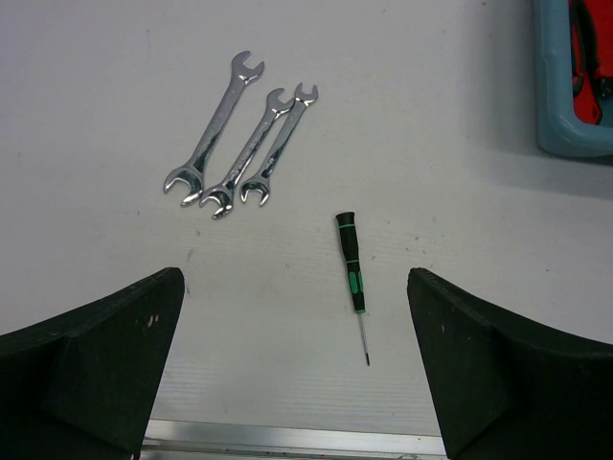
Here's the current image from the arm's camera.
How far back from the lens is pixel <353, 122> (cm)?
40.1 cm

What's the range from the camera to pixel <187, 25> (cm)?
40.3 cm

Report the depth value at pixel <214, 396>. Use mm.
333 mm

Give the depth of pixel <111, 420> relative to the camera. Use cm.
9.6 cm

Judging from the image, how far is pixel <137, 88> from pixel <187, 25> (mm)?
91 mm

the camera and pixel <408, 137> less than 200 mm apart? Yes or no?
no

